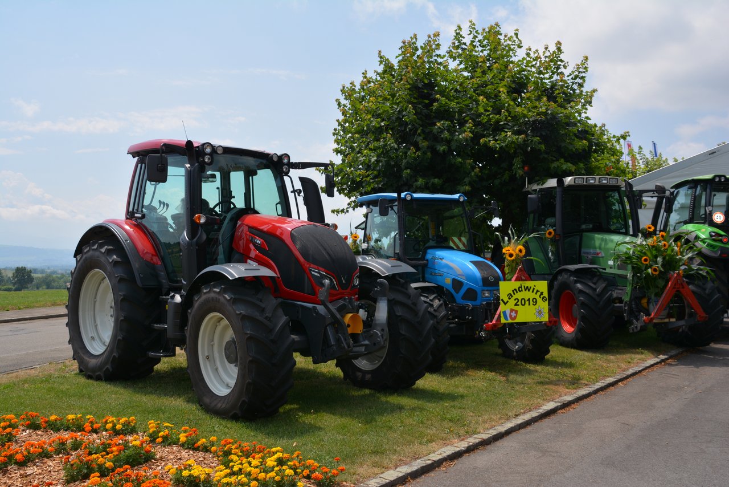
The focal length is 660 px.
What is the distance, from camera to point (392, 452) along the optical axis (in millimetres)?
5500

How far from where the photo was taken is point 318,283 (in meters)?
6.72

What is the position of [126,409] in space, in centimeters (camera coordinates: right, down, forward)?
(-234, 164, 655)

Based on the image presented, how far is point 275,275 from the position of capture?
655cm

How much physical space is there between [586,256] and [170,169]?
7771mm

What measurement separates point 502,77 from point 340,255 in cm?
989

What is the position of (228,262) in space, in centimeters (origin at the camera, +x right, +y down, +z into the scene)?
(-152, 21, 742)

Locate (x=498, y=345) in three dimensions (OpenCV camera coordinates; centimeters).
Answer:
(227, 173, 1130)

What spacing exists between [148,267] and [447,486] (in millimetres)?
4461

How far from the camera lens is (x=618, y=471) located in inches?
208

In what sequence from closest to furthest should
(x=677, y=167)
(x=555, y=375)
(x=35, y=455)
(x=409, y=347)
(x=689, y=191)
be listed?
(x=35, y=455), (x=409, y=347), (x=555, y=375), (x=689, y=191), (x=677, y=167)

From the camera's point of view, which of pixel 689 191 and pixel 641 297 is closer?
pixel 641 297

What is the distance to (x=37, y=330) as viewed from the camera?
14.1 m

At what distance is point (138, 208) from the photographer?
8.38m

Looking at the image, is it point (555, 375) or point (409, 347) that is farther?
point (555, 375)

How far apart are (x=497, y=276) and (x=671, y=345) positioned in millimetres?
4159

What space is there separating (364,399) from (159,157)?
134 inches

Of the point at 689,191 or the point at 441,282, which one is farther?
the point at 689,191

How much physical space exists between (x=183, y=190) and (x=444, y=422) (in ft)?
13.0

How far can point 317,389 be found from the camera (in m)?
7.78

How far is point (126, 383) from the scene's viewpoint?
784 cm

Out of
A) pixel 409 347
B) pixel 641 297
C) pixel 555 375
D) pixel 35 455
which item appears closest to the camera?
pixel 35 455

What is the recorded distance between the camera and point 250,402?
19.8ft
